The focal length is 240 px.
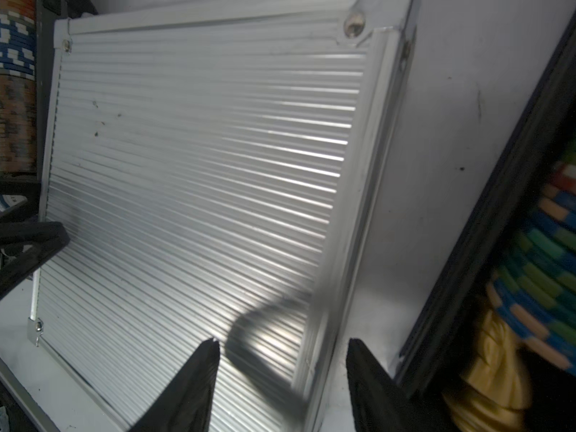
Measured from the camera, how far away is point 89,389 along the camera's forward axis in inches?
5.36

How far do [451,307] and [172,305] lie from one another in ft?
0.384

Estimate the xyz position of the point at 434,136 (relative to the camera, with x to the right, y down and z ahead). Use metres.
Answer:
(0.072, -0.036, 0.121)

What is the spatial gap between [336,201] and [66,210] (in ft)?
0.538

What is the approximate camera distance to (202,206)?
10.1cm

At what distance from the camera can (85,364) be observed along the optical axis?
0.450 feet

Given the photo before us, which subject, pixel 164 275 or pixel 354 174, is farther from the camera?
pixel 164 275

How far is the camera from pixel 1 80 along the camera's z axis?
17.7 centimetres

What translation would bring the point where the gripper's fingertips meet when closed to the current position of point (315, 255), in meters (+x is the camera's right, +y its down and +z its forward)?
(0.011, -0.038, -0.011)

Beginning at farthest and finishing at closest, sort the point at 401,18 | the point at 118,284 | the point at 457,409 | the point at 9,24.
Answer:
the point at 9,24
the point at 118,284
the point at 457,409
the point at 401,18

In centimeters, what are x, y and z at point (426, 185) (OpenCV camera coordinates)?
(6.9, -1.4, 12.2)

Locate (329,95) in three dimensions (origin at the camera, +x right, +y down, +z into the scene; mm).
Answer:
(14, -37, 81)

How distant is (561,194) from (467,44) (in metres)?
0.077

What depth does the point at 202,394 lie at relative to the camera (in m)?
0.077

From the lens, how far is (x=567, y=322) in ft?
0.248

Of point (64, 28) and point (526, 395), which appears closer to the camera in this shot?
point (526, 395)

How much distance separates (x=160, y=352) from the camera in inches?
4.40

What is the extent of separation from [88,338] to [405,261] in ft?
0.593

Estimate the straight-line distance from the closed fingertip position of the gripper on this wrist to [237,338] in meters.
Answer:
0.019

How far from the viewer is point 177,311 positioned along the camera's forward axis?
0.107 meters

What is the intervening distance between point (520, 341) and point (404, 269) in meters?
0.047

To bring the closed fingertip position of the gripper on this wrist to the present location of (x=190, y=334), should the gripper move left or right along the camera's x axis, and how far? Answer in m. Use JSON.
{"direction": "left", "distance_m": 0.041}

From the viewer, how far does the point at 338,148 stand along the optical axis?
0.265ft

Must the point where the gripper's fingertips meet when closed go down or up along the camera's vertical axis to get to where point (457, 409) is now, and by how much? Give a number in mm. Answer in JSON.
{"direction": "down", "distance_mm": 20}

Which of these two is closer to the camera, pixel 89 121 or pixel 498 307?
pixel 498 307

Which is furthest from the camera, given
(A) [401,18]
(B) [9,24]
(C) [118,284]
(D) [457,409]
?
(B) [9,24]
